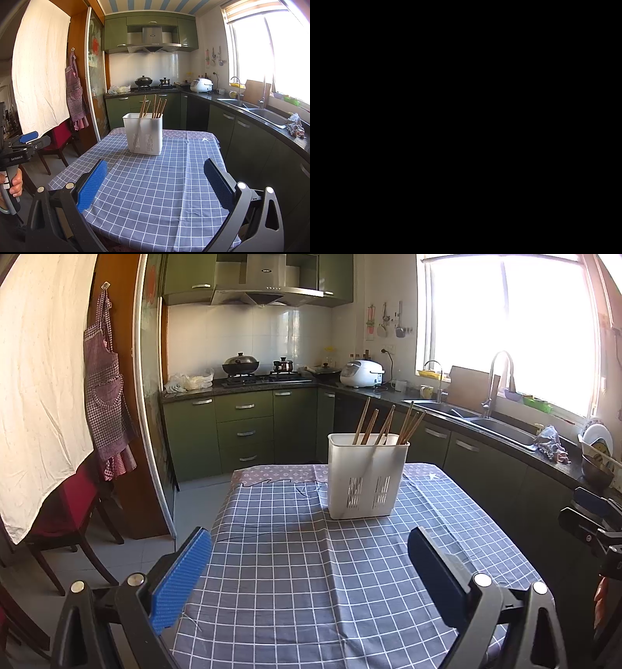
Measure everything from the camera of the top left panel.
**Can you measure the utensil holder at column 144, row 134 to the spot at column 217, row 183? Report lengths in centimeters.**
~37.2 cm

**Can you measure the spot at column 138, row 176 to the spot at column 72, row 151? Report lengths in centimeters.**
~195.9 cm

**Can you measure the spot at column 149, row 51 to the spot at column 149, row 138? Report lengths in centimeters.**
~211.4 cm

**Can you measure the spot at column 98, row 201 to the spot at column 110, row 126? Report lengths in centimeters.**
~188.1 cm

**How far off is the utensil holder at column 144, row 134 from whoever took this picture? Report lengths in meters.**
~0.440 m

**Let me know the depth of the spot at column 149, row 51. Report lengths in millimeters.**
~1947 mm

